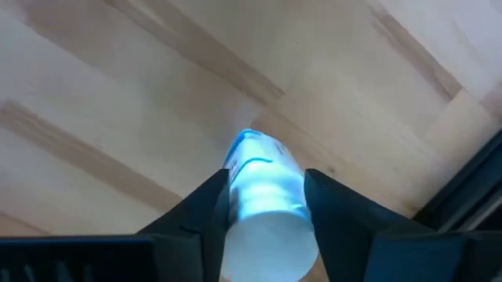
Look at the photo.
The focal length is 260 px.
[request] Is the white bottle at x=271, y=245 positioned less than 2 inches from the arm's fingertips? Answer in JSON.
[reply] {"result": true}
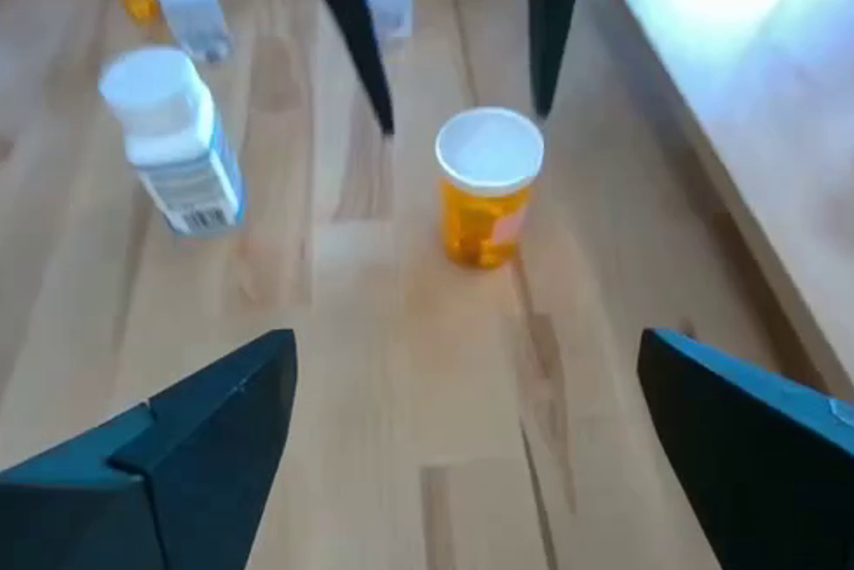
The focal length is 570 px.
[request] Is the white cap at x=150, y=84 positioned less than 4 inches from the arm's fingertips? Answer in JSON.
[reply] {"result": false}
